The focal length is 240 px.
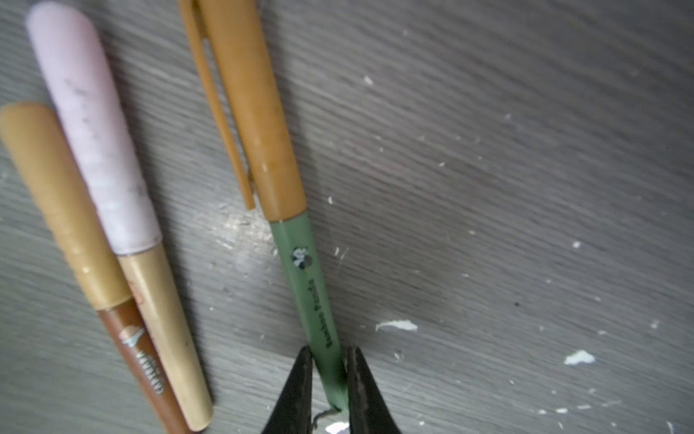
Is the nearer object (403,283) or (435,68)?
(435,68)

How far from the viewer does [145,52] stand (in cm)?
6.6

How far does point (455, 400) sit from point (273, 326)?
0.084m

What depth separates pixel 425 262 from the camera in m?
0.084

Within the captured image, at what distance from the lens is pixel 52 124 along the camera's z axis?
0.066 metres

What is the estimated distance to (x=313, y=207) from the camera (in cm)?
7.9

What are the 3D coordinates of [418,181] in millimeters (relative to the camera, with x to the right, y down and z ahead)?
(26, -11, 76)

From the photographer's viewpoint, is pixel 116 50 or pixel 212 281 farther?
pixel 212 281

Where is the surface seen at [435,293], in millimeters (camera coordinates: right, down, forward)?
(36, 25, 88)

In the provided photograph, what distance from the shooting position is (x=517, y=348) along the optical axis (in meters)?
0.095

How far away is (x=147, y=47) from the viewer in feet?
0.215

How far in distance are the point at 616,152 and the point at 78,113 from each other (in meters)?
0.148

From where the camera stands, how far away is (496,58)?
65mm

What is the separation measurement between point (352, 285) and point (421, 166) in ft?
0.146

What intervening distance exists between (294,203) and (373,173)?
0.085 feet

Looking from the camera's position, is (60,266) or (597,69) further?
(60,266)

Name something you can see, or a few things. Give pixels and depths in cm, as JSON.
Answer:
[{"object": "ochre cap", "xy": [251, 112], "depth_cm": 6.1}, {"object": "green pen", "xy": [304, 271], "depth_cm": 7.4}, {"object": "tan cap", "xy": [56, 206], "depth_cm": 6.9}, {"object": "pink cap", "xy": [94, 131], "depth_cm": 6.2}]

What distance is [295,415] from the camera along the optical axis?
6.3 centimetres
